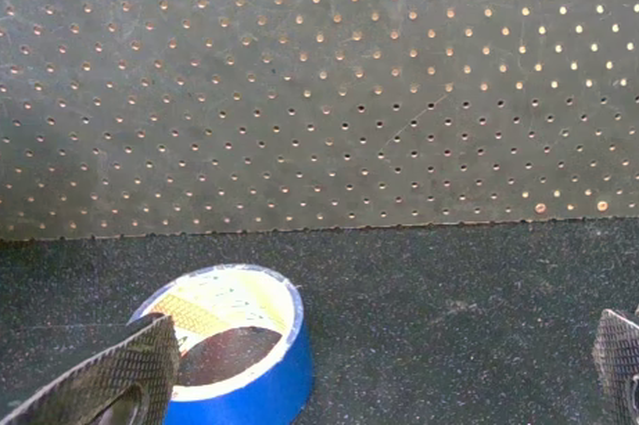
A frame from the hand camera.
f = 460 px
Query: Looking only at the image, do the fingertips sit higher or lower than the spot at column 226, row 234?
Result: lower
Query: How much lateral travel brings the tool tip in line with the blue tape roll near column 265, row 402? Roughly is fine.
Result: left: 6 cm
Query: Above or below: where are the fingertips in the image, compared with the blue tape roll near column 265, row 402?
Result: above
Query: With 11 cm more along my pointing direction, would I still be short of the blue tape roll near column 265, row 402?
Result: no
